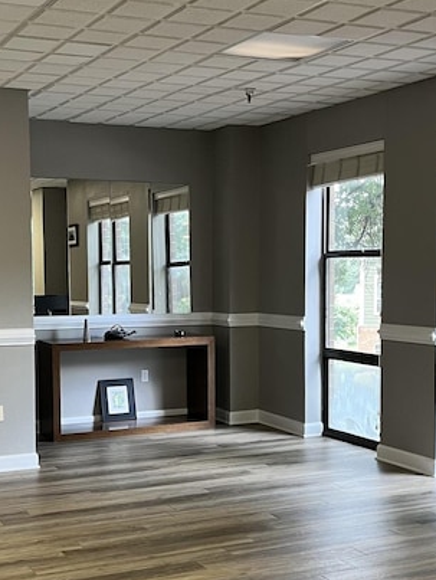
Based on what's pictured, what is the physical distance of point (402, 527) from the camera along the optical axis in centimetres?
500

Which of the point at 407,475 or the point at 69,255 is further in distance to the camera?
the point at 69,255

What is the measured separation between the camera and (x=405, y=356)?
6665 mm

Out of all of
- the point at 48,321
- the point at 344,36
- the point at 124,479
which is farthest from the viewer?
the point at 48,321

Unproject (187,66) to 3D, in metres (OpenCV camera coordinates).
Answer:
(-0.19, -1.36, 5.94)

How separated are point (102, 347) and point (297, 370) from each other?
1638mm

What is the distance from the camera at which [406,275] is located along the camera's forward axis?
663 cm

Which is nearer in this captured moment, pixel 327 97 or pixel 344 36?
pixel 344 36

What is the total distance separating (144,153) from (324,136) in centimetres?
168

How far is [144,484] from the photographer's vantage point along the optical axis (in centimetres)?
605

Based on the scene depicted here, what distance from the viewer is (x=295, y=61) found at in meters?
5.84

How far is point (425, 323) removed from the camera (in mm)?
6433

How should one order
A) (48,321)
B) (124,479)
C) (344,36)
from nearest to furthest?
(344,36) → (124,479) → (48,321)

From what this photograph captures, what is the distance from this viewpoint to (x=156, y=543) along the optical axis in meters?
4.69

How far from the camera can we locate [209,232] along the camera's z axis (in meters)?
8.68

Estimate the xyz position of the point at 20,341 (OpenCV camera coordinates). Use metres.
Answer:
(-1.39, 0.37, 6.62)

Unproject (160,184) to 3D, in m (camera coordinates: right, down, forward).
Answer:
(-0.52, -0.94, 8.60)

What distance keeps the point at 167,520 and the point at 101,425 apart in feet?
10.0

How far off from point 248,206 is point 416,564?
4625 millimetres

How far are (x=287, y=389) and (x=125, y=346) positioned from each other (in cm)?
144

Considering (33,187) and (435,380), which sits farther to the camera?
(33,187)

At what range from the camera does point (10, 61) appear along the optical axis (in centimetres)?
568

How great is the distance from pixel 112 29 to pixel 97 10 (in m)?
0.36
